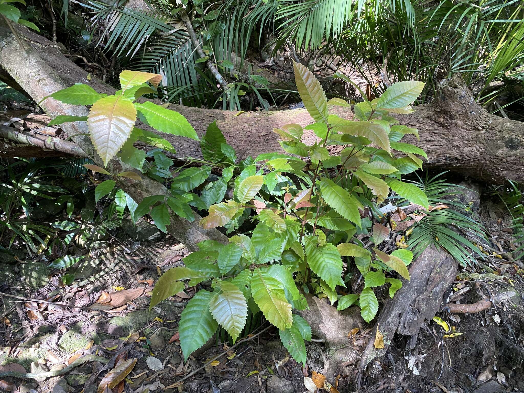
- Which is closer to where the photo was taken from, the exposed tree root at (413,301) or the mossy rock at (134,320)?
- The exposed tree root.
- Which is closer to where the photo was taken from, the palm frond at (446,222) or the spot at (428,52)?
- The palm frond at (446,222).
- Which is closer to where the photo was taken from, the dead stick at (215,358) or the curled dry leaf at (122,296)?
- The dead stick.
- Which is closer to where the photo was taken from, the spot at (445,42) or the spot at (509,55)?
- The spot at (509,55).
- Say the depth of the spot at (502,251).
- 1.23 m.
